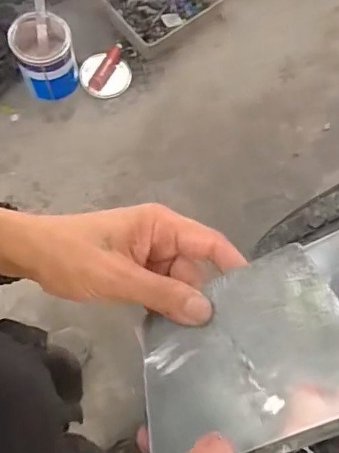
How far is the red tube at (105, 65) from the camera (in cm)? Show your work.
Endpoints: (120, 45), (92, 91)
Physical size ≈ 18.6 cm
Apparent size = √((120 − 92)² + (91 − 45)²) = 54 px
Focal length ≈ 490 px
Distance from the camera = focal length × physical size / apparent size = 490 × 18.6 / 54 = 168.8 cm
